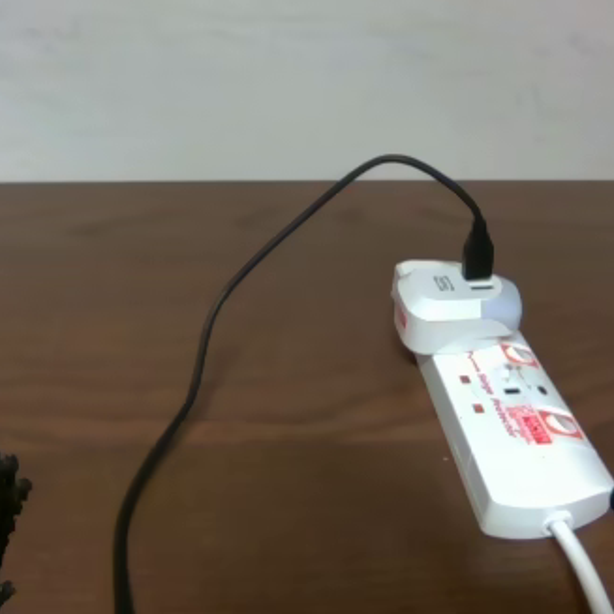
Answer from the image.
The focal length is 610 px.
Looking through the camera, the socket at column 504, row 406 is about thirty-one centimetres away.
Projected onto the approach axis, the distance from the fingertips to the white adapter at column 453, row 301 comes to twenty-three centimetres.
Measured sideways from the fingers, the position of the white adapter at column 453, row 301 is eight centimetres right.
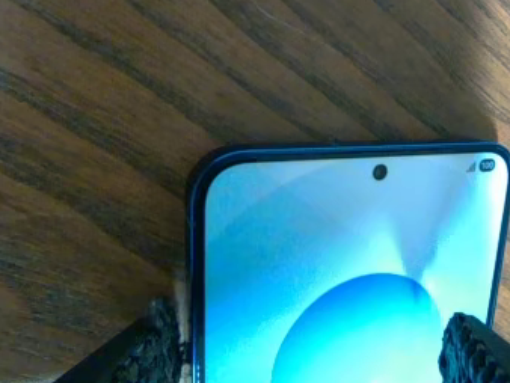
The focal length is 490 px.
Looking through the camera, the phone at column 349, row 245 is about ten centimetres away.
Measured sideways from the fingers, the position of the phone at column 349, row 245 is one centimetre right.
